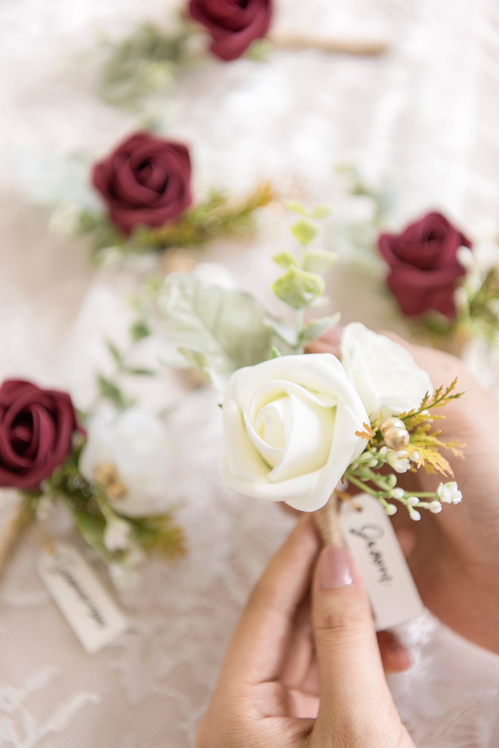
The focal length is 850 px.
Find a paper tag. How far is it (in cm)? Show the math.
Location: (380, 562)
Opposite edges: (356, 495), (402, 622)
Apparent size = √((402 − 356)² + (622 − 495)²) = 135 px
Real size ≈ 4.4 cm
Depth = focal length × real size ÷ apparent size = 850 × 4.4 ÷ 135 = 27.7 cm
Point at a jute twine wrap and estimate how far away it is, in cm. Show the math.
Location: (329, 45)
Opposite edges: (268, 37), (386, 49)
Apparent size = √((386 − 268)² + (49 − 37)²) = 119 px
Real size ≈ 6.3 cm
Depth = focal length × real size ÷ apparent size = 850 × 6.3 ÷ 119 = 45.0 cm
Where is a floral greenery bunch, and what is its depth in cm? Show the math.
Location: (307, 392)
Opposite edges: (171, 275), (440, 506)
Apparent size = √((440 − 171)² + (506 − 275)²) = 355 px
Real size ≈ 9.6 cm
Depth = focal length × real size ÷ apparent size = 850 × 9.6 ÷ 355 = 23.0 cm
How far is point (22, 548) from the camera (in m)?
0.33
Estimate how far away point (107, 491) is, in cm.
29.3
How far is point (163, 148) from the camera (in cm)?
36.6
